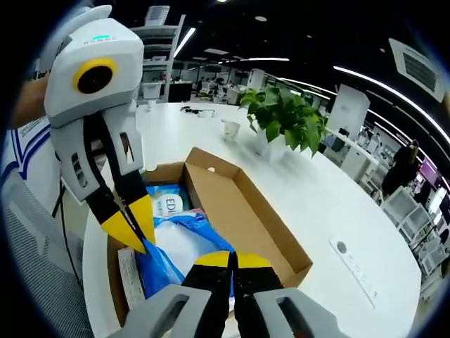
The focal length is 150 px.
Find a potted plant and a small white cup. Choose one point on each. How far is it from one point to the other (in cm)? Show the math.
Potted plant: pixel (288, 122), depth ~ 46.4 cm
Small white cup: pixel (232, 127), depth ~ 63.9 cm
Offset across the image ~ 19.9 cm
Depth offset = 63.9 - 46.4 = 17.5 cm
Distance = sqrt(offset across the image**2 + depth offset**2) = sqrt(19.9**2 + 17.5**2) = 26.5 cm
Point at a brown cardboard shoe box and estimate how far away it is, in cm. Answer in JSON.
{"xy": [219, 186], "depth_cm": 32.5}
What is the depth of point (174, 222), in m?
0.142
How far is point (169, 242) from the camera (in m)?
0.125
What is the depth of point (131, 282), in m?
0.123
